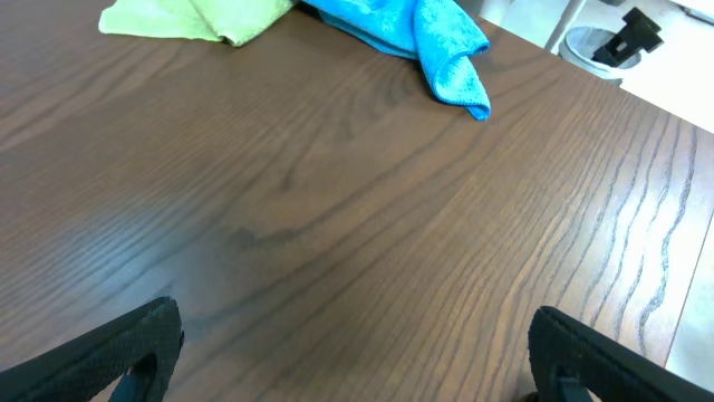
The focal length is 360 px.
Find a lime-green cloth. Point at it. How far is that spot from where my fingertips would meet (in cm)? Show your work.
Where the fingertips would meet: pixel (352, 332), depth ≈ 9.5 cm
Lime-green cloth: pixel (212, 20), depth ≈ 35.7 cm
Ahead = object depth - fingertip depth = 35.7 - 9.5 = 26.2 cm
Right of the fingertips ≈ -14.0 cm
Down from the fingertips ≈ -21.2 cm
Distance = √(ahead² + right² + down²) = √(26.2² + (-14.0)² + (-21.2)²) = 36.5 cm
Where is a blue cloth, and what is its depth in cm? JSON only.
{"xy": [422, 29], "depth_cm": 34.6}
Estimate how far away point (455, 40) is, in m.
0.341
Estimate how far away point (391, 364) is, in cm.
21.4
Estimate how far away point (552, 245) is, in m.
0.271
